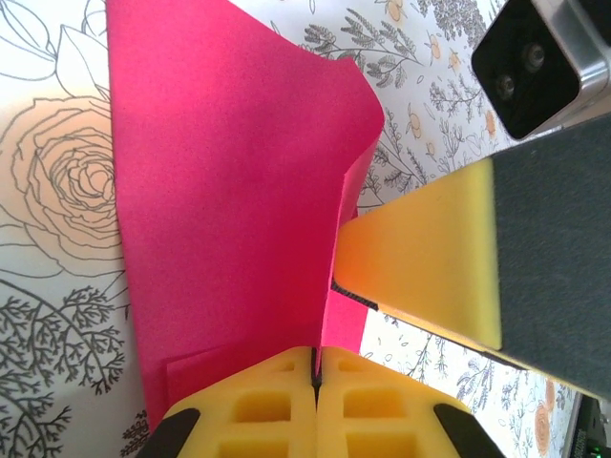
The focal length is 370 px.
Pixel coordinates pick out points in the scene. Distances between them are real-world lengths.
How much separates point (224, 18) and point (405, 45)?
0.125 m

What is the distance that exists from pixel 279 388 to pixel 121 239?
5.0cm

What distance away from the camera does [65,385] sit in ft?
0.248

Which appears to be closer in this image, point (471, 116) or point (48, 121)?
point (48, 121)

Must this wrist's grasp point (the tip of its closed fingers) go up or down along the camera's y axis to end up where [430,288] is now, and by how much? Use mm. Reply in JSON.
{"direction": "up", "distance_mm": 23}

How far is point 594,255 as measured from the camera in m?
0.065

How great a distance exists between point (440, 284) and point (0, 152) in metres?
0.090

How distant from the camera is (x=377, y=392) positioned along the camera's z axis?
69 millimetres

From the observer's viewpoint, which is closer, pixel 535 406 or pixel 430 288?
pixel 430 288

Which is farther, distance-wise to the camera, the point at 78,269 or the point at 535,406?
the point at 535,406

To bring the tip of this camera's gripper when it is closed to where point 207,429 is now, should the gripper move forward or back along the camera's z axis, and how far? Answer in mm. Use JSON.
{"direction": "back", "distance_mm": 37}

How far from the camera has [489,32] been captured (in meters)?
0.138

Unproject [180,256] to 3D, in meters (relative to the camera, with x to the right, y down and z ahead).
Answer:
(-0.033, 0.007, 0.096)

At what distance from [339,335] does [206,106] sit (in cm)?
8.9

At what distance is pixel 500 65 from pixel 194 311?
13.9 cm

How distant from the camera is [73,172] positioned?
8.1cm

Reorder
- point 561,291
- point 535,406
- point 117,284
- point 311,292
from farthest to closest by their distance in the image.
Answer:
point 535,406
point 311,292
point 117,284
point 561,291

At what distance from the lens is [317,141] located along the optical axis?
0.139m

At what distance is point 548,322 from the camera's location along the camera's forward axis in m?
0.064

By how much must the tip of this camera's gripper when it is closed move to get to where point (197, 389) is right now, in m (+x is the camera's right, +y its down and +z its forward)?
(-0.031, 0.007, 0.002)

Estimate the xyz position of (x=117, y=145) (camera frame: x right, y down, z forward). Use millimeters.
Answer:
(-46, -20, 88)

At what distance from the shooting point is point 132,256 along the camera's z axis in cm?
8.8

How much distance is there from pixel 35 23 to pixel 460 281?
4.06 inches

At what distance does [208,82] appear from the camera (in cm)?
10.7

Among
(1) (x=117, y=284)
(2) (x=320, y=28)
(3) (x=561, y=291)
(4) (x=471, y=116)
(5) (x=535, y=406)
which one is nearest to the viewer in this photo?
(3) (x=561, y=291)

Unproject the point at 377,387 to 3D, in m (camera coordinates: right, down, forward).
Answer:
(0.013, 0.030, 0.069)

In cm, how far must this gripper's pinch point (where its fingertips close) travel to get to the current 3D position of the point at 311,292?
3.4
